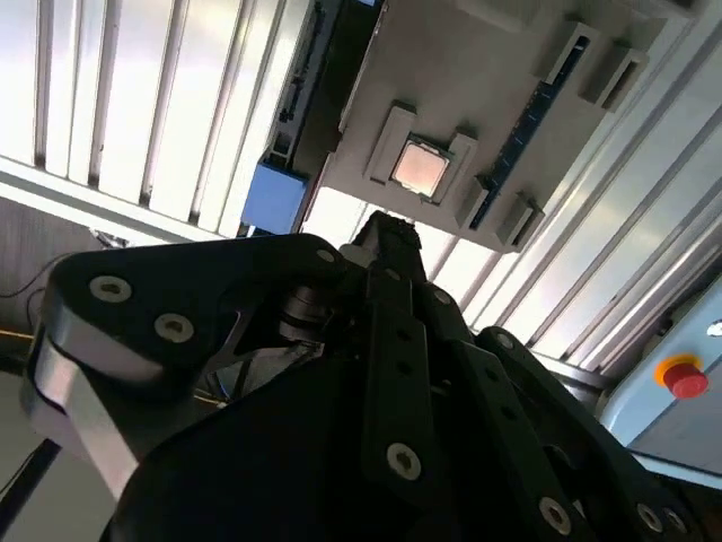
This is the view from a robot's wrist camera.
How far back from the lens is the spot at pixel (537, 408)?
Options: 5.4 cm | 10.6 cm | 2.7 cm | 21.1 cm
10.6 cm
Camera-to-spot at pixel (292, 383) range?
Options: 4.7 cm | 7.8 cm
7.8 cm
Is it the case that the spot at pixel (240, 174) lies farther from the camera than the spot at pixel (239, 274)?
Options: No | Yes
Yes
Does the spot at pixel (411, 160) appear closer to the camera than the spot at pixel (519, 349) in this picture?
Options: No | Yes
No
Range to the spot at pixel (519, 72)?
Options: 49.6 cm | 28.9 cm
28.9 cm
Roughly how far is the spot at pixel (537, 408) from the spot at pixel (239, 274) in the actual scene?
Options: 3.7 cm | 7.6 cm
7.6 cm
